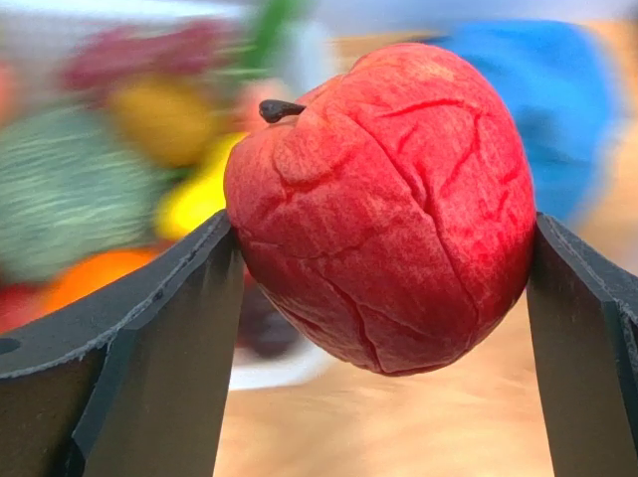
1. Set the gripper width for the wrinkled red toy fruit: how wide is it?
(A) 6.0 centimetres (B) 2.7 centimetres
(A)
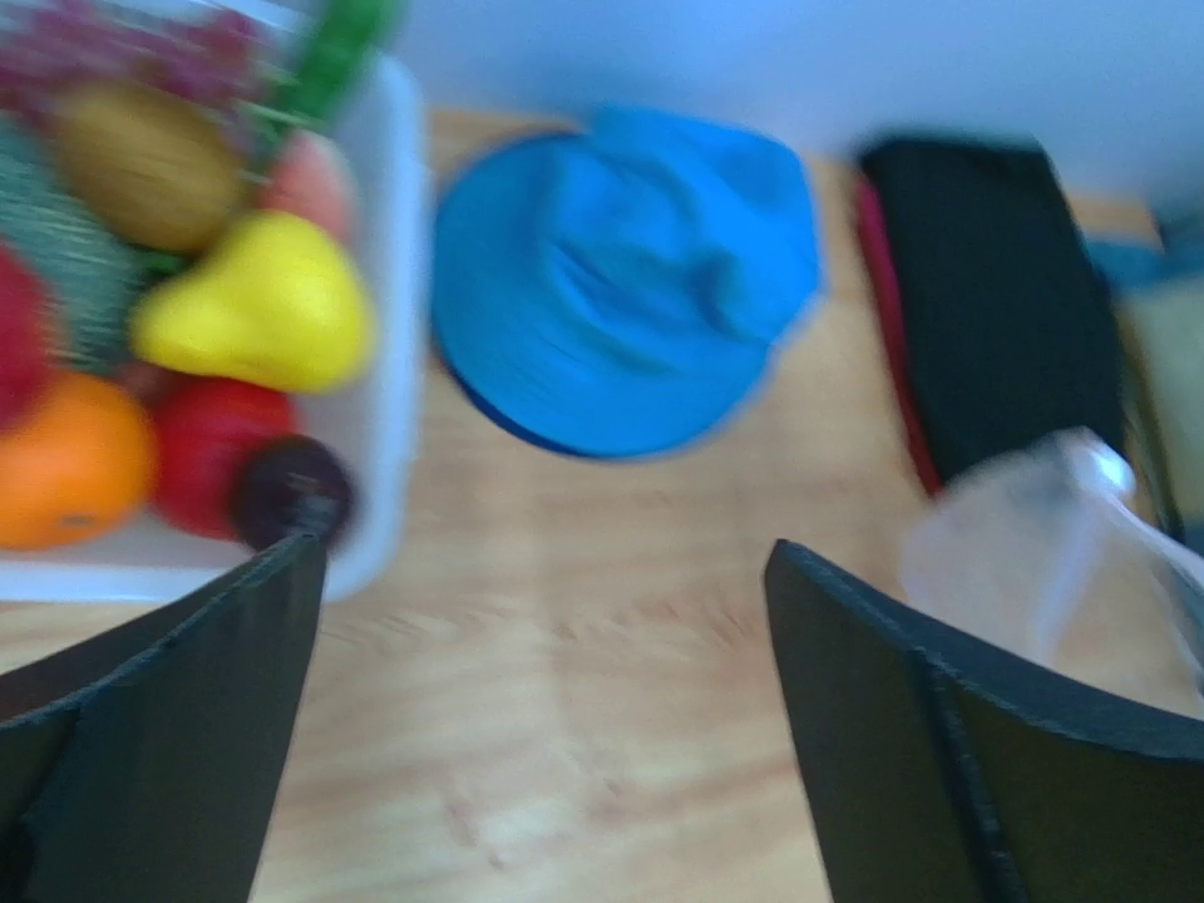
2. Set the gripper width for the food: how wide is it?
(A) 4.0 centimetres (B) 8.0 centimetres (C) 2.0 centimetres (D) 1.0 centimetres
(B)
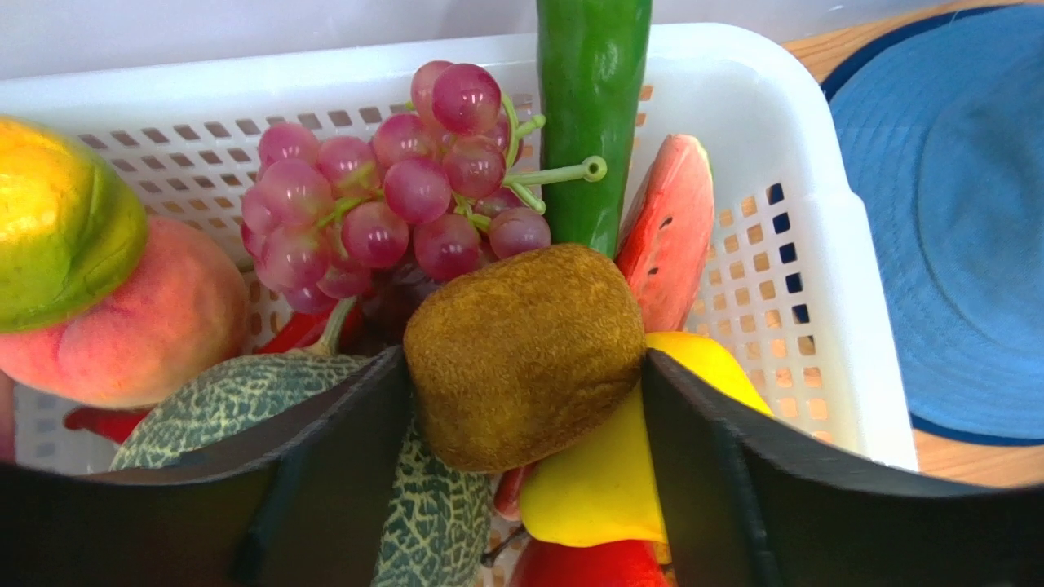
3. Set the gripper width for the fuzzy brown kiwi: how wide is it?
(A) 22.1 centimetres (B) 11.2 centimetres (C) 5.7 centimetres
(C)
